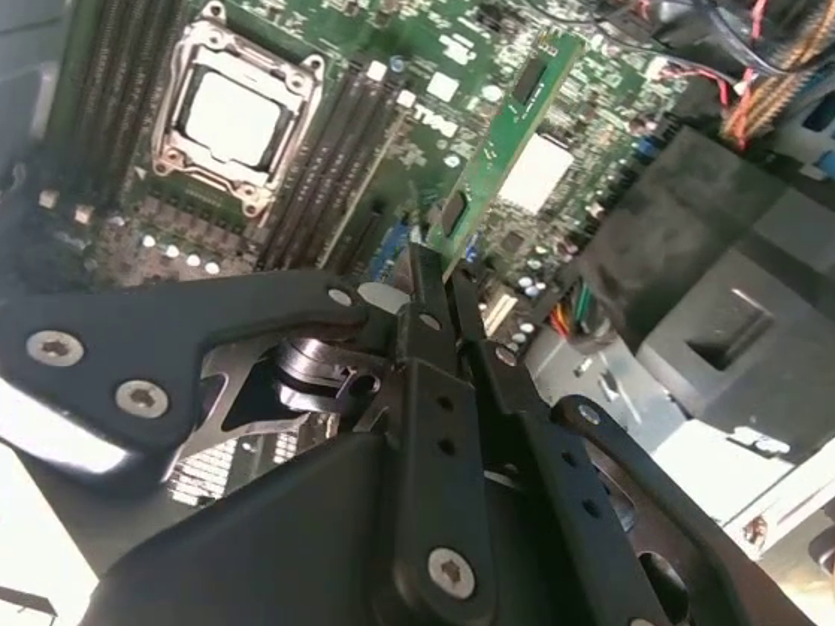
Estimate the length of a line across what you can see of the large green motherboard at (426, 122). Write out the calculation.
Real span ≈ 33.7 cm
Edges: (53, 122), (649, 122)
Span in pixels = 649 - 53 = 596 px
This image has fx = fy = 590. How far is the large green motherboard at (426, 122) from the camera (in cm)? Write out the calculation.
Distance from the camera = focal length × real span / span in pixels = 590 × 33.7 / 596 = 33.4 cm
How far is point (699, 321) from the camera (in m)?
0.26
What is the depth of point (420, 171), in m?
0.35
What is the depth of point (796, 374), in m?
0.25
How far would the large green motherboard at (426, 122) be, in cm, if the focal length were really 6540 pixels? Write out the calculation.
Distance from the camera = focal length × real span / span in pixels = 6540 × 33.7 / 596 = 369.8 cm
